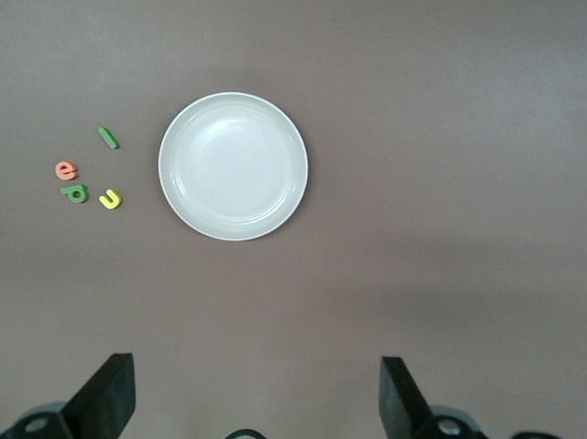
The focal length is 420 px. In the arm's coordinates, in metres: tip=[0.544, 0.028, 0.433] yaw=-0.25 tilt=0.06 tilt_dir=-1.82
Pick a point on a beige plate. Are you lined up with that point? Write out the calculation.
Beige plate: pixel (233, 167)
Going straight down, the gripper lands at: (277, 203)
Error right in the image ~ -0.060 m
Error up in the image ~ 0.051 m
Image right, in the arm's axes = (cos(yaw), sin(yaw)) = (cos(-0.25), sin(-0.25)) = (0.969, -0.247)
Image up, in the arm's axes = (-sin(yaw), cos(yaw)) = (0.247, 0.969)
Move = error right * image right + error up * image up = -0.060 * (0.969, -0.247) + 0.051 * (0.247, 0.969) = (-0.046, 0.064) m
Goal = tip + move = (0.544, 0.028) + (-0.046, 0.064) = (0.498, 0.092) m
Length of the move = sqrt((-0.046)**2 + 0.064**2) = 0.079 m
Lined up (within 0.02 m)? 0.079 >= 0.02, so no
